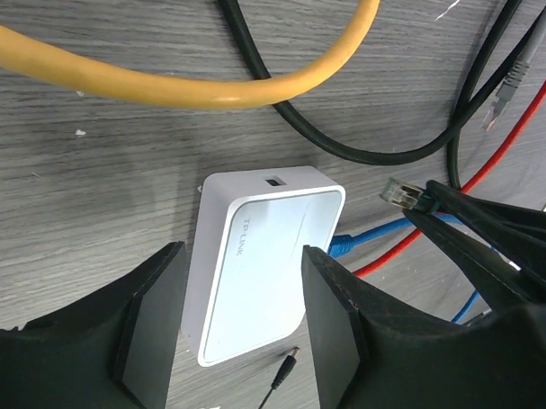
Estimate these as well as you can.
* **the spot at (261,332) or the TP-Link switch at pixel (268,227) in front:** TP-Link switch at pixel (268,227)
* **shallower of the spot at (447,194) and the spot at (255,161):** spot at (255,161)
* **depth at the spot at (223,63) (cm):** 14.4
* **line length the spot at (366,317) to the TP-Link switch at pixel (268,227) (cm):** 9.7
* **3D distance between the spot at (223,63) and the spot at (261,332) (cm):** 13.9
